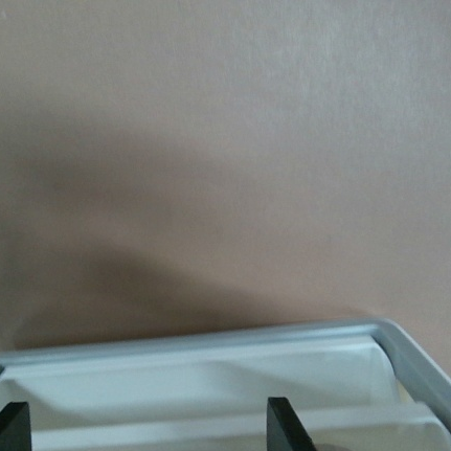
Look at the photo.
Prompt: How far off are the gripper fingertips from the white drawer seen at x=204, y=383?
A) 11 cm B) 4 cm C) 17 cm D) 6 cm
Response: A)

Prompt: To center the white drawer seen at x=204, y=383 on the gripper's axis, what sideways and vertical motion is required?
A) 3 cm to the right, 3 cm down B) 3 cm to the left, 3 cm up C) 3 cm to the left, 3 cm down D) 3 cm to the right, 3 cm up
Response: A)

